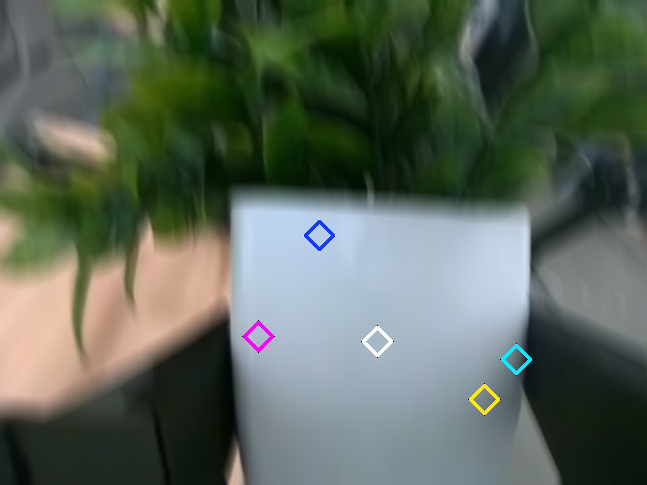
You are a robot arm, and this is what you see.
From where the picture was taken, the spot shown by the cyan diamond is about 3.5 inches away.
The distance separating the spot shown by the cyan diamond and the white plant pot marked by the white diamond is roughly 1.2 inches.
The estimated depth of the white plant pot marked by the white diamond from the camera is 3.1 inches.
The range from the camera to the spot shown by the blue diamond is 3.1 inches.
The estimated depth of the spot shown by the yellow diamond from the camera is 3.3 inches.
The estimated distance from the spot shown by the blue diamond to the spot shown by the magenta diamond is 0.8 inches.
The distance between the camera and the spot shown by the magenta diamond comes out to 3.2 inches.
